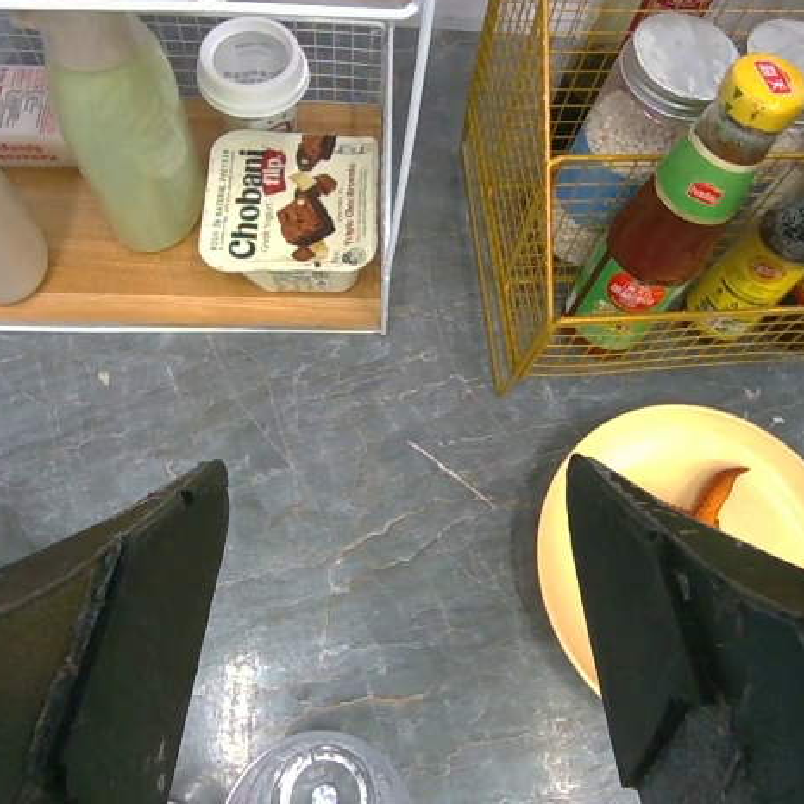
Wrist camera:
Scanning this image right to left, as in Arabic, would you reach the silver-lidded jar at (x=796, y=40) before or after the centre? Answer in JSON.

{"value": "before"}

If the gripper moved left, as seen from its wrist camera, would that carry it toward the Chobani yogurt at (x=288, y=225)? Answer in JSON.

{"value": "yes"}

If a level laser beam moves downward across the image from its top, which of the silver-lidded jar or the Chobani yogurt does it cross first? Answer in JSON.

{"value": "the silver-lidded jar"}

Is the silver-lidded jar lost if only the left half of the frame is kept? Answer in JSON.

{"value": "yes"}

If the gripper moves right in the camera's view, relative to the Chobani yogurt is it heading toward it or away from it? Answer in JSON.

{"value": "away from it"}

